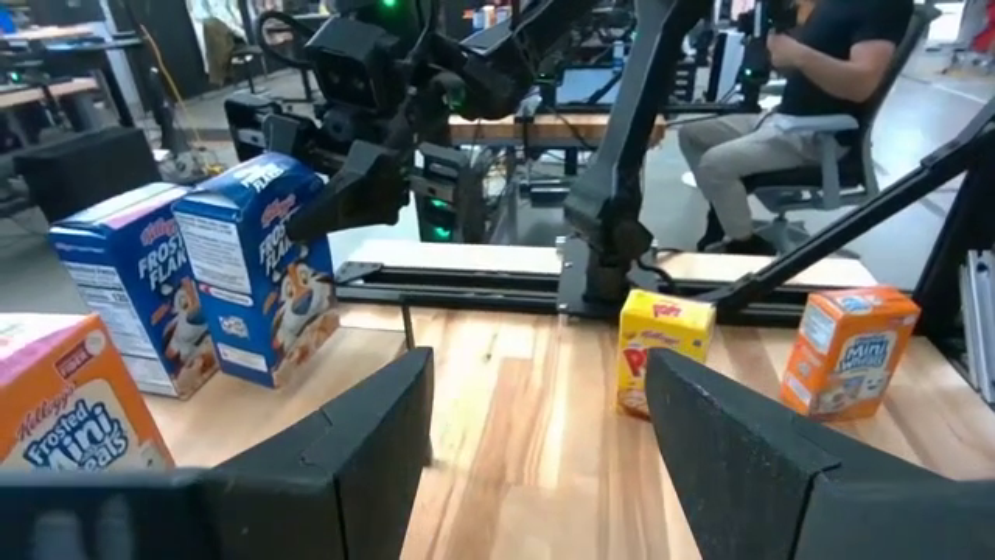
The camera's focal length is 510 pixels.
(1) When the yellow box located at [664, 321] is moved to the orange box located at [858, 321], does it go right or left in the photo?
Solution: right
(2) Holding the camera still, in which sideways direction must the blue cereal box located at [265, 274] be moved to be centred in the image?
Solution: right
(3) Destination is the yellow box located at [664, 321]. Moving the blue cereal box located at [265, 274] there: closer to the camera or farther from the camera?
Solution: farther
